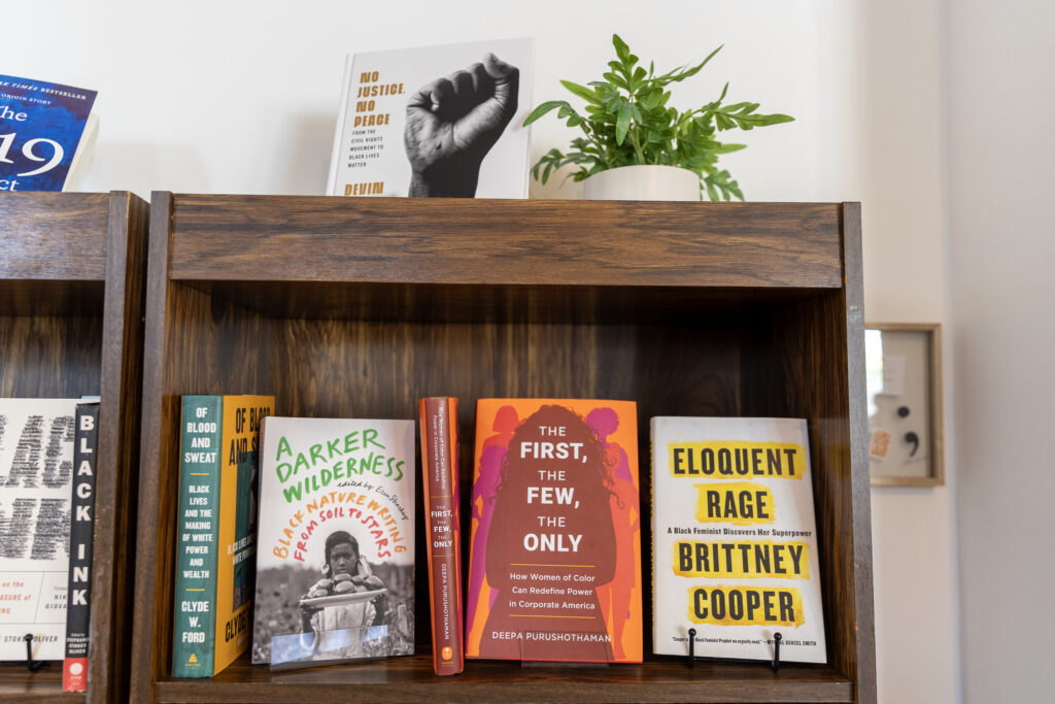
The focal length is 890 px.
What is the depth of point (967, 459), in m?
0.957
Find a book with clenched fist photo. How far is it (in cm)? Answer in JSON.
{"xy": [435, 122], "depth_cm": 89.7}
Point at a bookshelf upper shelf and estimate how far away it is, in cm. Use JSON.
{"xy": [508, 240], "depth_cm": 74.9}
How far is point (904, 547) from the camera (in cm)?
97.0
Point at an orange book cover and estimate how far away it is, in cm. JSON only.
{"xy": [443, 530], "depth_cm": 77.1}
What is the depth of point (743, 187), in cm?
100.0
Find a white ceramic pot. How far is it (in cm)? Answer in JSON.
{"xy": [644, 183], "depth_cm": 82.5}
